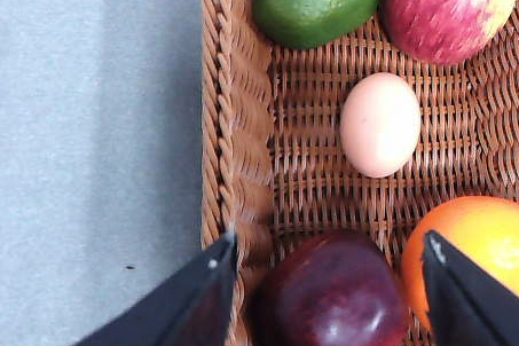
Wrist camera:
Side to side, the width of the egg seen at (x=380, y=112) is about 42 mm.
The picture puts the egg seen at (x=380, y=112) at a depth of 272 mm.
The distance from the camera to the wicker basket is 310 mm.
